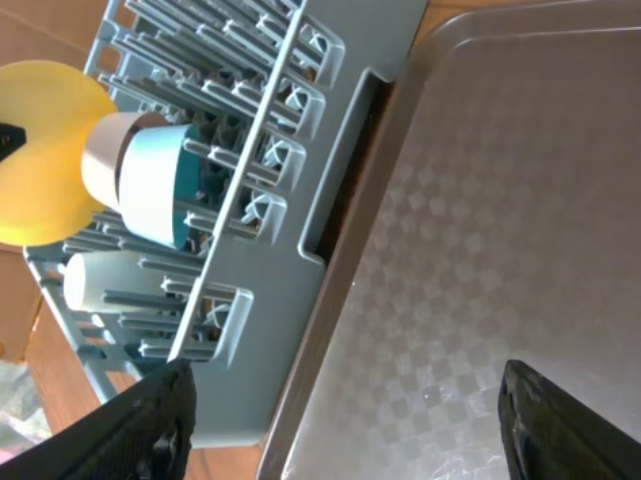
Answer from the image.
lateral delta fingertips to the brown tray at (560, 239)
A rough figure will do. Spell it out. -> One hundred nineteen millimetres right.
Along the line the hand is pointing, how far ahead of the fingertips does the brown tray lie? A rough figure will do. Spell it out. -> One hundred forty-six millimetres.
